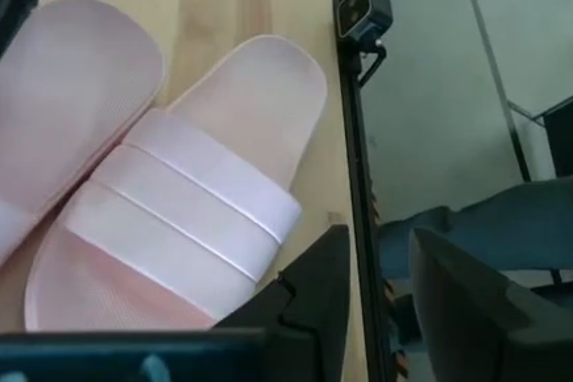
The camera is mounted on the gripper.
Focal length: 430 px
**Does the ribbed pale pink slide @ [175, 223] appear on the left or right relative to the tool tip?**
Left.

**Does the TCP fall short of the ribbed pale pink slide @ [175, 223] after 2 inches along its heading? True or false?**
True.

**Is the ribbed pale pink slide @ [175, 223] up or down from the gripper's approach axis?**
Down.

